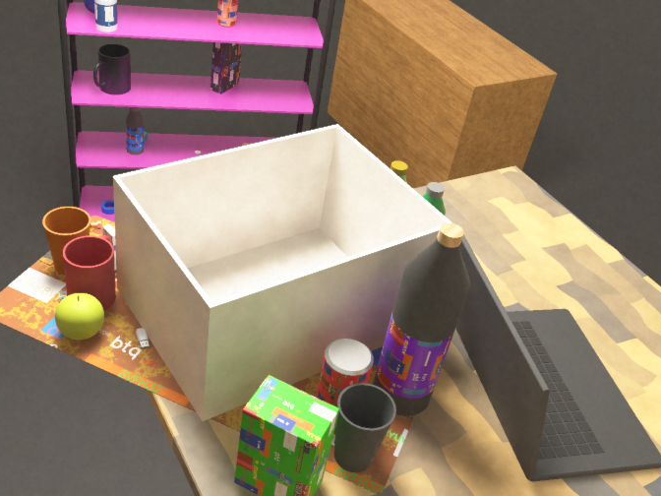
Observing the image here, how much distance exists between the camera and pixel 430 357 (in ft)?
3.45

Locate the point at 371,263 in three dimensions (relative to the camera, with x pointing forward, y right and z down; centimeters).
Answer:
(107.0, 5.6, 2.1)

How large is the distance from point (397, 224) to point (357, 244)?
130mm

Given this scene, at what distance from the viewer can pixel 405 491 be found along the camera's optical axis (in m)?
1.03

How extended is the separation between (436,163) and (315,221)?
1.55 m

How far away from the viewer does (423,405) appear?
1129mm

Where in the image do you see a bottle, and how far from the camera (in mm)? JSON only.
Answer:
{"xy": [423, 322], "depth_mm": 1010}

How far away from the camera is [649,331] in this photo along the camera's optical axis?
1358 millimetres

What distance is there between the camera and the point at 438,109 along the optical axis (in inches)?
110.70

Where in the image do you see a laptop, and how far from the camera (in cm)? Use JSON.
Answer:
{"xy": [573, 378], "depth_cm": 122.4}

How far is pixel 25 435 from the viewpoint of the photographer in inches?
77.88

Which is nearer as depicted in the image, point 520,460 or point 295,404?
point 295,404

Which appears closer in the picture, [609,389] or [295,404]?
[295,404]

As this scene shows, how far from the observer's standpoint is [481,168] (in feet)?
9.57

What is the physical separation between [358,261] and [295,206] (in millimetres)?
342

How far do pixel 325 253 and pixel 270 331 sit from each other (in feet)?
1.23

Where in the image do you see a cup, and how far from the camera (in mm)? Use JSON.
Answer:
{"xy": [64, 225], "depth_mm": 1248}

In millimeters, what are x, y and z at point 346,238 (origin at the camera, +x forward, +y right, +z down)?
(1371, 29, -17)

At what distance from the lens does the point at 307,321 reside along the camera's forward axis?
1066mm

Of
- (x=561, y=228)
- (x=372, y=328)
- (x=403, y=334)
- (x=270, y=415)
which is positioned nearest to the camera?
(x=270, y=415)

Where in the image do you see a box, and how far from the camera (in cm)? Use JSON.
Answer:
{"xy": [284, 441], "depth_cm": 90.4}
